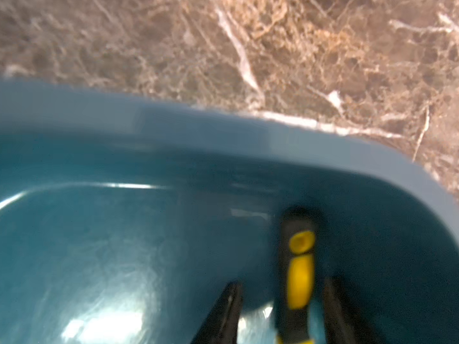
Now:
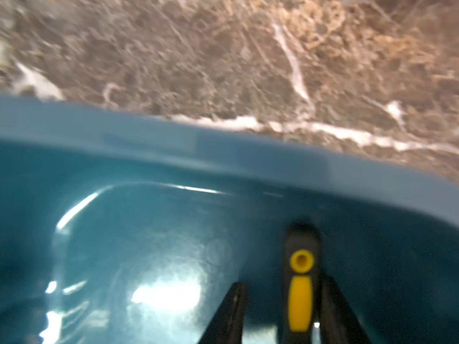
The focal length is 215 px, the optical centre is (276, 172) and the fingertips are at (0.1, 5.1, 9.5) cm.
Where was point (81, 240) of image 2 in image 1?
out of view
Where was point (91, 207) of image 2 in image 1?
out of view
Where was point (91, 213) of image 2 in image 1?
out of view
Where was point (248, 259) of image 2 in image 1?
[208, 255]
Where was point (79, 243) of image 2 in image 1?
out of view
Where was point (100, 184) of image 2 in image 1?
[11, 191]
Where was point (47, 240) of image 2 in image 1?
out of view
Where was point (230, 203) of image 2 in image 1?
[184, 198]
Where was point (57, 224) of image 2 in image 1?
out of view
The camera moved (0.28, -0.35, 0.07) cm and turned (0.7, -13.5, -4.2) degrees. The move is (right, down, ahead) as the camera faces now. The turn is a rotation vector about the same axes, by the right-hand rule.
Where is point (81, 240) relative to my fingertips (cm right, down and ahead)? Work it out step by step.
Same point in image 1: out of view, so can't triangulate
Depth: about 8.7 cm
Right of the camera: about -7.9 cm
Down from the camera: about 2.6 cm
Offset = (right, down, depth) - fingertips = (-7.9, 2.6, 8.7) - (0.1, 5.1, 9.5) = (-8.0, -2.5, -0.8) cm
Would the fingertips close on that exact spot? no
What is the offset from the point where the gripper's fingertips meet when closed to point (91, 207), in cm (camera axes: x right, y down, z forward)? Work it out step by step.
Same point in image 1: out of view, so can't triangulate
Depth: about 8.7 cm
Right of the camera = (x - centre x) * depth / focal length = (91 - 276) * 8.7 / 215 = -7.5 cm
Down from the camera = (y - centre y) * depth / focal length = (207 - 172) * 8.7 / 215 = 1.4 cm
Offset = (right, down, depth) - fingertips = (-7.5, 1.4, 8.7) - (0.1, 5.1, 9.5) = (-7.6, -3.7, -0.8) cm
Would the fingertips close on that exact spot? no
